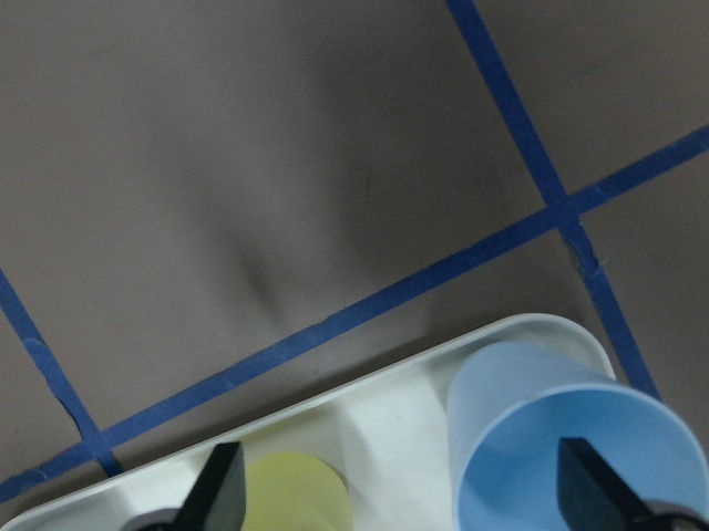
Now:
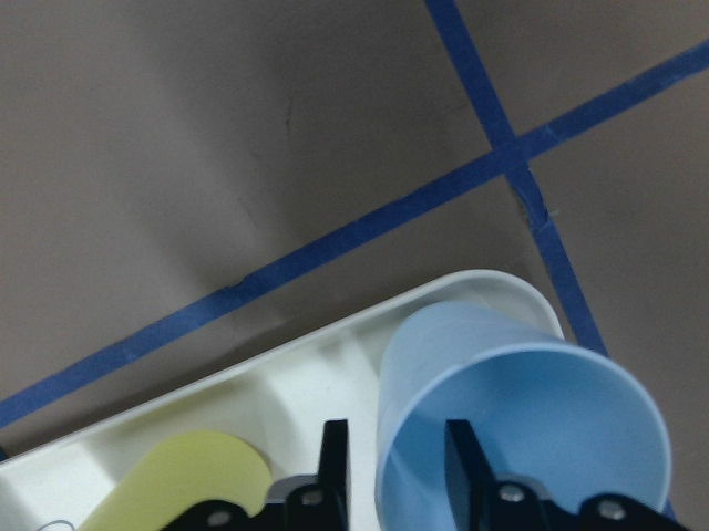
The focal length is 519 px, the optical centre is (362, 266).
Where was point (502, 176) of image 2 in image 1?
[555, 229]
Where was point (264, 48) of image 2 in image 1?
[348, 126]
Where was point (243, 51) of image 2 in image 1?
[331, 129]
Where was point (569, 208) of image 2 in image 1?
[619, 257]
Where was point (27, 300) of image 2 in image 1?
[147, 336]
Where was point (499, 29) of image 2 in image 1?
[551, 104]
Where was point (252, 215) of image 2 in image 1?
[335, 264]
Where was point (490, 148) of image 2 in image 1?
[544, 205]
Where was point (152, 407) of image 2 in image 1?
[247, 430]
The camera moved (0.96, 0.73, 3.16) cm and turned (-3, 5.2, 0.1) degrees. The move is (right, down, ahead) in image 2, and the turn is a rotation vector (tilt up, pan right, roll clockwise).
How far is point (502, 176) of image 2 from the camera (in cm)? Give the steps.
Same point in image 1: (555, 229)
Lens distortion: small
Corrected for the turn = (555, 229) rotated by (3, -5.2, -0.1) degrees = (504, 203)
Parallax in y = 203 - 176 = 27 px
Pixels from centre = 203 - 266 = -63 px
Depth = (focal length * move down - pixels from centre * move ahead) / parallax = (519 * 0.73 - (-63) * 3.16) / 27 = (378.87 - (-199.08)) / 27 = 577.95 / 27 = 21.4 cm
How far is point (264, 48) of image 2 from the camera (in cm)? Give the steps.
Same point in image 1: (348, 126)
Lens distortion: small
Corrected for the turn = (348, 126) rotated by (3, -5.2, -0.1) degrees = (300, 95)
Parallax in y = 95 - 48 = 47 px
Pixels from centre = 95 - 266 = -171 px
Depth = (focal length * move down - pixels from centre * move ahead) / parallax = (519 * 0.73 - (-171) * 3.16) / 47 = (378.87 - (-540.36)) / 47 = 919.23 / 47 = 19.6 cm
